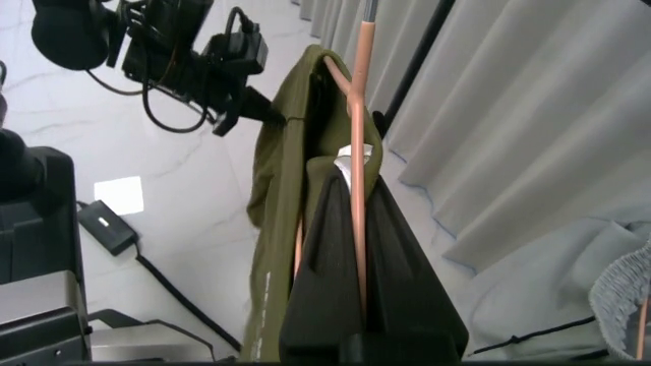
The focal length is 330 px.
is the surface at (124,139) closer than 1.8 meters to the camera
Yes.
i need the depth for the surface at (135,342)
Measure in metres.
0.77 meters.
Estimate how far from the lens the surface at (464,131) is. Measure in metres.
1.32 meters.
Can you tell me whether the surface at (79,314) or the surface at (76,150) is closer to the camera?
The surface at (79,314).
depth of the surface at (624,66)
Measure in metres.
0.80 meters.
In the actual world, the surface at (464,131) is how far from the surface at (124,139)? Measure in metres.
1.43 meters.
Along the viewing direction, how far away is the surface at (161,227)? Measure in metres.
1.23 meters.
